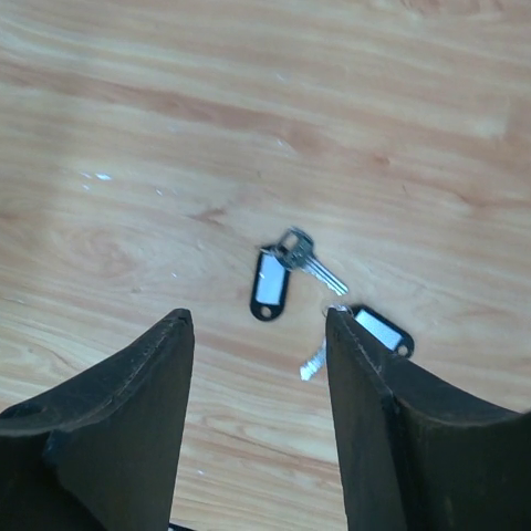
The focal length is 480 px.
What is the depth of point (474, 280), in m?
0.288
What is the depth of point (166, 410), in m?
0.109
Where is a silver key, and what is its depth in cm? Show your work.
Pixel: (292, 251)
Endpoints: (281, 238), (344, 293)
Apparent span = √((344 − 281)² + (293 − 238)²) = 84 px
True span ≈ 5.2 cm
Depth = focal length × true span ÷ apparent span = 480 × 5.2 ÷ 84 = 29.7 cm
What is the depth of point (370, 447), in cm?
8.6
